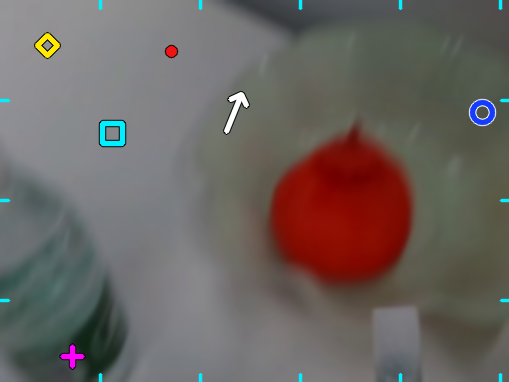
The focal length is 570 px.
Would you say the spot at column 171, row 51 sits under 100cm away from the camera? Yes.
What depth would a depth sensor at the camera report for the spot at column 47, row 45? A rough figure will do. 48cm.
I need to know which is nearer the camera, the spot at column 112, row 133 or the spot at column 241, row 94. The spot at column 241, row 94.
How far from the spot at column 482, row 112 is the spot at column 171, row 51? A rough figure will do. 25cm.
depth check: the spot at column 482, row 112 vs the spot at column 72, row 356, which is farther The spot at column 482, row 112.
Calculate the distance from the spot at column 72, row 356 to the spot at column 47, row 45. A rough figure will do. 31cm.
